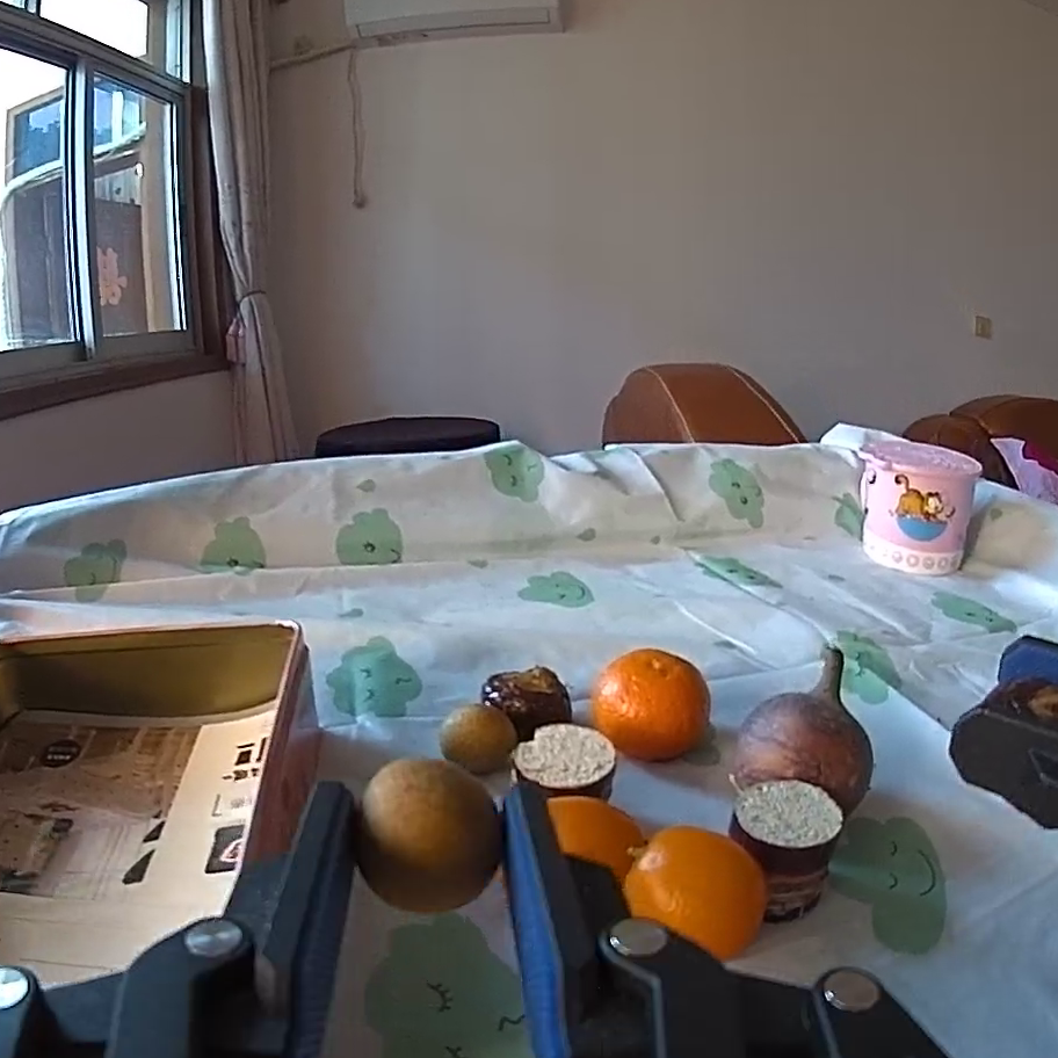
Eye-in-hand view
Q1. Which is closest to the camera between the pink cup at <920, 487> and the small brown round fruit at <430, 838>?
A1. The small brown round fruit.

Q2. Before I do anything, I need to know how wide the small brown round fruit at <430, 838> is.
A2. 2.3cm.

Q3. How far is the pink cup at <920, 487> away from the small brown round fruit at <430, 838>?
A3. 47.8cm.

